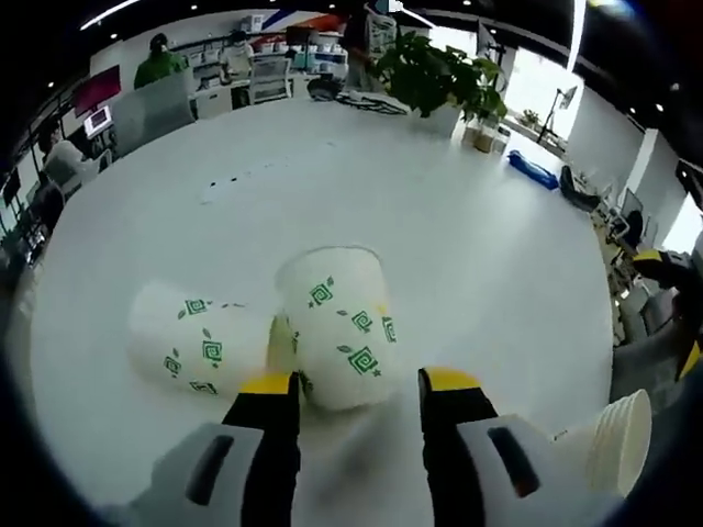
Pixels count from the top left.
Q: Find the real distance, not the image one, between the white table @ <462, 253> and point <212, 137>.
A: About 23.3in
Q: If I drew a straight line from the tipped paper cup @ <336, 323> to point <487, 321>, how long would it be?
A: About 6.3in
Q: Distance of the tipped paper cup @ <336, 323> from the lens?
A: About 3.7in
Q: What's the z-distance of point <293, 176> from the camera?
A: About 12.1in
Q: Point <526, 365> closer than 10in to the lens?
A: Yes
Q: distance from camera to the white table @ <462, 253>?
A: About 9.4in
